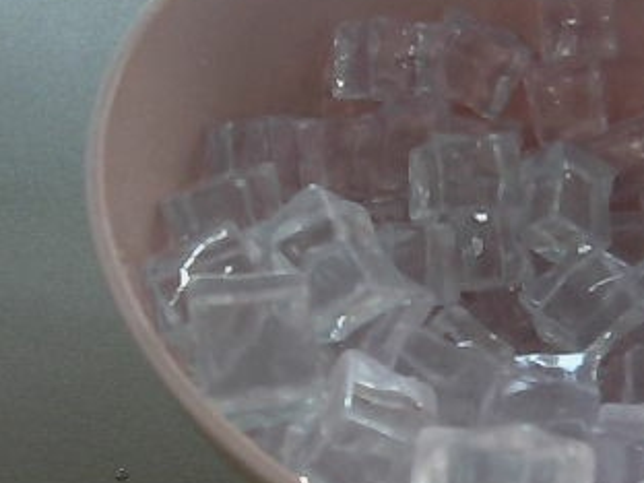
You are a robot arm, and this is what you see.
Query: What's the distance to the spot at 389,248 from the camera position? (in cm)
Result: 23 cm
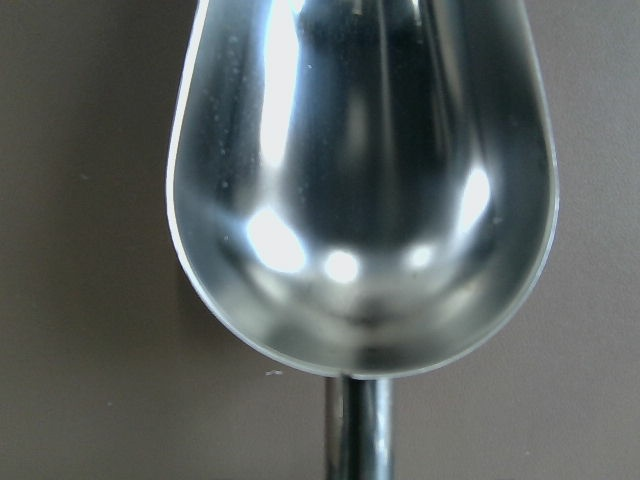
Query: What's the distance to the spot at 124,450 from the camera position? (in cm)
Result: 16 cm
